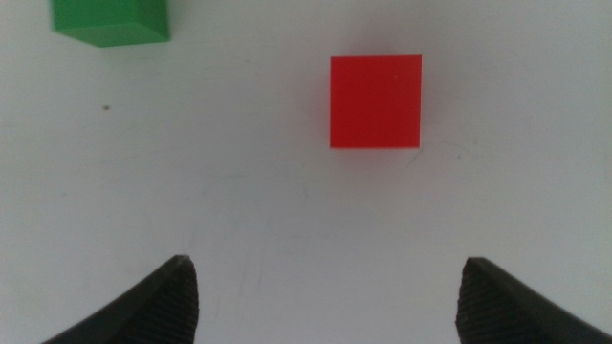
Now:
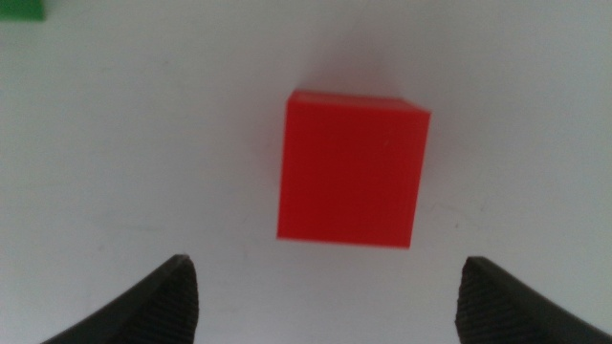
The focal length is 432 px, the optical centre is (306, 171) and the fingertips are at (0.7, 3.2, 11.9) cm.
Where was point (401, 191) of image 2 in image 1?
[409, 109]
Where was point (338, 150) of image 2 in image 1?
[365, 86]
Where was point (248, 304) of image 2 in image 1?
[309, 230]
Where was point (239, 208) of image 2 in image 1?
[299, 157]
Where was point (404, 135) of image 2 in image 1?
[407, 72]
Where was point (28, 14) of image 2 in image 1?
[163, 35]
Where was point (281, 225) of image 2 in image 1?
[332, 139]
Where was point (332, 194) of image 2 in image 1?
[363, 115]
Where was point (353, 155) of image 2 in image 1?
[375, 88]
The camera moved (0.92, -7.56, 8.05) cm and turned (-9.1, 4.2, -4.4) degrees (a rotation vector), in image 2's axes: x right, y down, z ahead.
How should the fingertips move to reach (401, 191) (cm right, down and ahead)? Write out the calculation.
Match in image 1: (409, 109)
Lens distortion: small
Corrected for the turn = (409, 109) rotated by (9.1, -4.2, 4.4) degrees = (386, 45)
Shift in y = 45 − 191 = -146 px
Pixels from centre = 45 − 171 = -126 px
Depth = (focal length × move down − pixels from centre × move ahead) ÷ shift = (432 × (-7.56) − (-126) × 8.05) ÷ (-146) = (-3265.92 − (-1014.3)) ÷ (-146) = -2251.62 ÷ (-146) = 15.4 cm
Right of the camera = (x − centre x) × depth ÷ focal length = (401 − 306) × 15.4 ÷ 432 = 3.4 cm
Down from the camera = (y − centre y) × depth ÷ focal length = (191 − 171) × 15.4 ÷ 432 = 0.7 cm
From the fingertips = (right, down, depth) − fingertips = (3.4, 0.7, 15.4) − (0.7, 3.2, 11.9) = (2.7, -2.5, 3.5) cm
Between the fingers? no
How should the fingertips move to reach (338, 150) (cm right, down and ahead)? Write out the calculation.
Match in image 1: (365, 86)
Lens distortion: small
Corrected for the turn = (365, 86) rotated by (9.1, -4.2, 4.4) degrees = (344, 17)
Shift in y = 17 − 150 = -133 px
Pixels from centre = 17 − 171 = -154 px
Depth = (focal length × move down − pixels from centre × move ahead) ÷ shift = (432 × (-7.56) − (-154) × 8.05) ÷ (-133) = (-3265.92 − (-1239.7)) ÷ (-133) = -2026.22 ÷ (-133) = 15.2 cm
Right of the camera = (x − centre x) × depth ÷ focal length = (338 − 306) × 15.2 ÷ 432 = 1.1 cm
Down from the camera = (y − centre y) × depth ÷ focal length = (150 − 171) × 15.2 ÷ 432 = -0.7 cm
From the fingertips = (right, down, depth) − fingertips = (1.1, -0.7, 15.2) − (0.7, 3.2, 11.9) = (0.4, -3.9, 3.3) cm
Between the fingers? no
